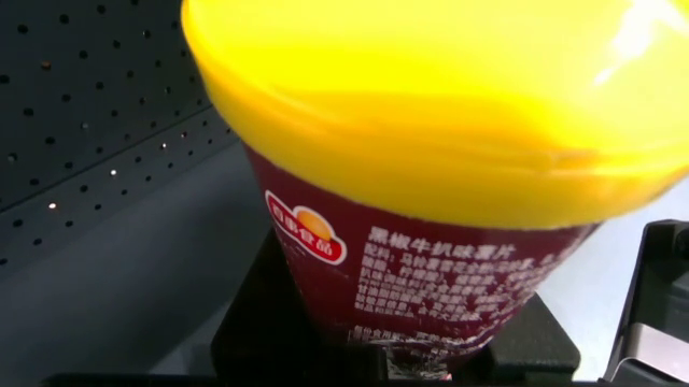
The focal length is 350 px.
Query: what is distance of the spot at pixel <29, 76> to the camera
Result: 9.3 inches
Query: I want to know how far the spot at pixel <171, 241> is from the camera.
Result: 12.3 inches
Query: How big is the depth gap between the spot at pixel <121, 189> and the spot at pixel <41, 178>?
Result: 2.0 inches
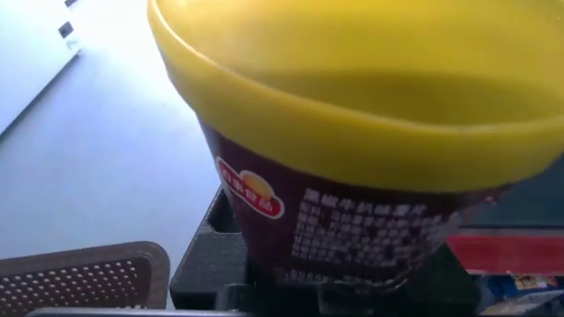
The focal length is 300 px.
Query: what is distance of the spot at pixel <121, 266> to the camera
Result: 12.1 inches
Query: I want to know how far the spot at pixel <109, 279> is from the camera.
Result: 12.4 inches
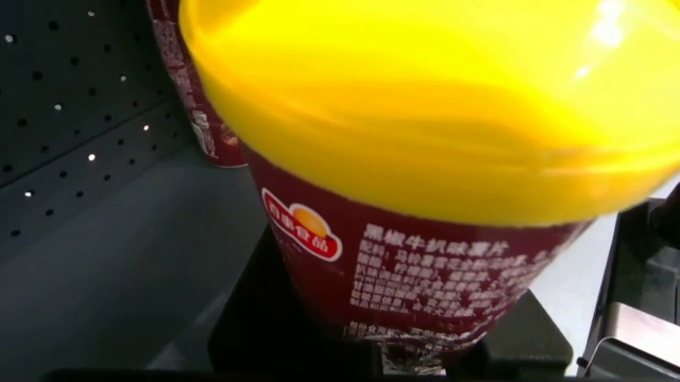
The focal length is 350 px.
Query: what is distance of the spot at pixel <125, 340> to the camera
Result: 9.4 inches
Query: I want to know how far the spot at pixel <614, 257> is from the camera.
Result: 17.5 inches
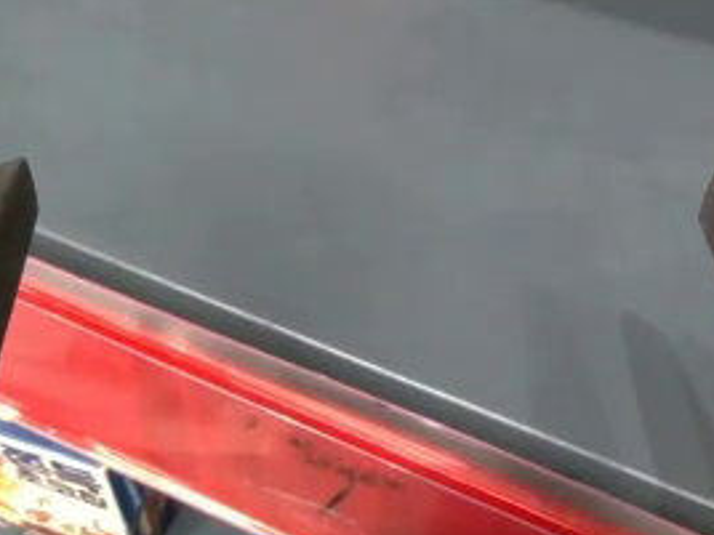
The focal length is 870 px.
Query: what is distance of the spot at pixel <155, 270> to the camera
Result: 7.1 inches
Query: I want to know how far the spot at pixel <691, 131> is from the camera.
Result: 8.4 inches
